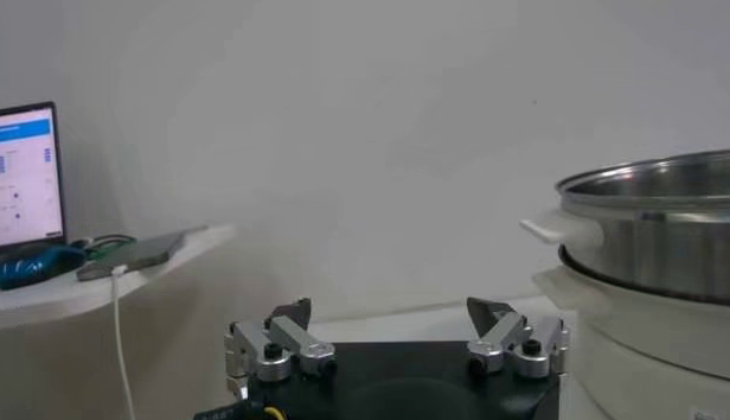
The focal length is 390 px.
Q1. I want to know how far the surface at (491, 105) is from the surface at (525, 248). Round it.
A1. 25cm

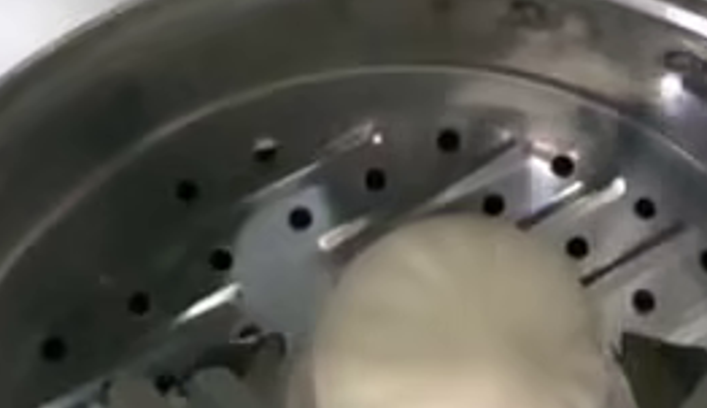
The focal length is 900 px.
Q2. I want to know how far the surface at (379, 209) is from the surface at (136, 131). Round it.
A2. 7cm

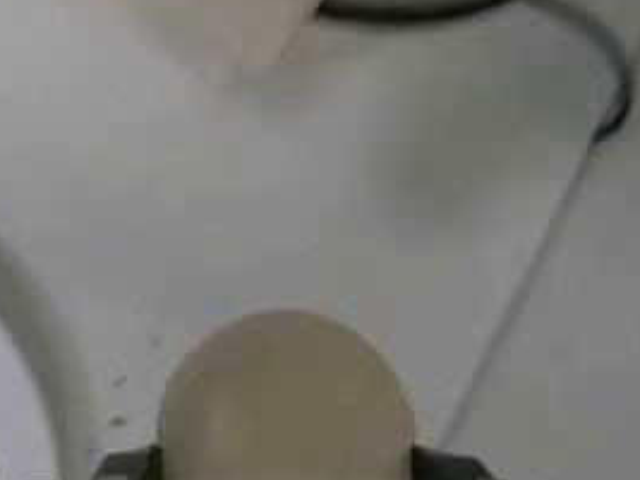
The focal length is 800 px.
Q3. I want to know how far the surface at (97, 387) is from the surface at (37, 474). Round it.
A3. 6cm

